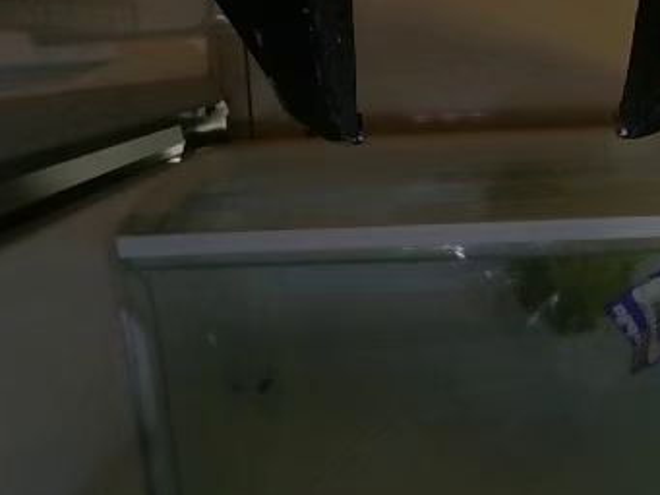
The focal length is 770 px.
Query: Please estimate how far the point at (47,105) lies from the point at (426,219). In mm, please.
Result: 207 millimeters
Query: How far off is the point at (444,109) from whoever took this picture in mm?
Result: 709 millimeters
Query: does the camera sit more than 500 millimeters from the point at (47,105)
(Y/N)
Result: N
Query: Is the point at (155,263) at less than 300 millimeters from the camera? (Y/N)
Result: N
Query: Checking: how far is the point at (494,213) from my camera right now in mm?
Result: 448 millimeters
